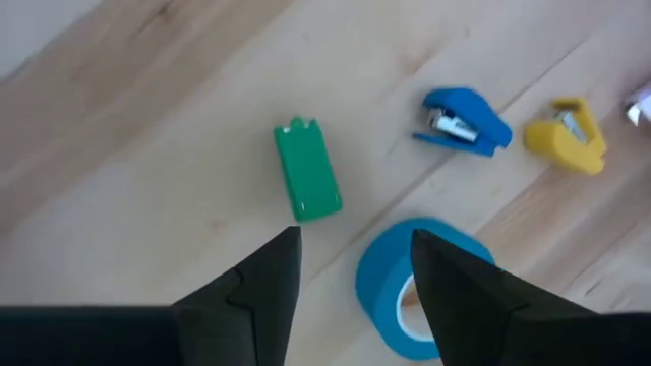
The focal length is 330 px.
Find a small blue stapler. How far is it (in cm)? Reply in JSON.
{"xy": [473, 130], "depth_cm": 14.5}
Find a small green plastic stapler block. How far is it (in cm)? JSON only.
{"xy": [312, 188], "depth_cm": 12.2}
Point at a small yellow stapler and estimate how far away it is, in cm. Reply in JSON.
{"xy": [564, 138], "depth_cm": 15.6}
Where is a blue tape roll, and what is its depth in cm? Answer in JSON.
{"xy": [385, 272], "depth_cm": 14.1}
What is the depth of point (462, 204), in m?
0.170
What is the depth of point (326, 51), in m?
0.136
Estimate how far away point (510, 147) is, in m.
0.170
